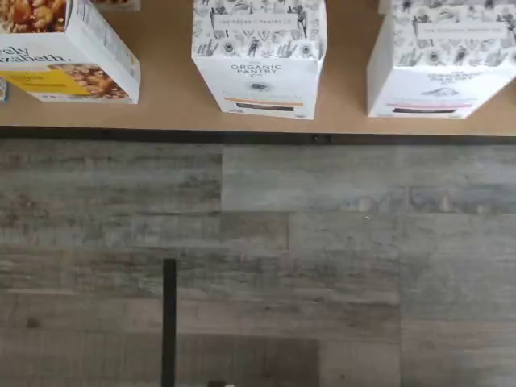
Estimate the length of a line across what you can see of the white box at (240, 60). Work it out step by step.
Physical span ≈ 12.2 cm
Endpoints: (193, 60), (323, 60)
Apparent span = 323 - 193 = 130 px
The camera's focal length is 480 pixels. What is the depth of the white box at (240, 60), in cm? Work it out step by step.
Distance = focal length * physical span / apparent span = 480 * 12.2 / 130 = 45.0 cm
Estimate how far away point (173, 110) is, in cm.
63.8
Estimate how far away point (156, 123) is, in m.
0.639
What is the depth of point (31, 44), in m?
0.467
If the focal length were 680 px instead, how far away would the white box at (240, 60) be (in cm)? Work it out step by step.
Distance = focal length * physical span / apparent span = 680 * 12.2 / 130 = 63.8 cm
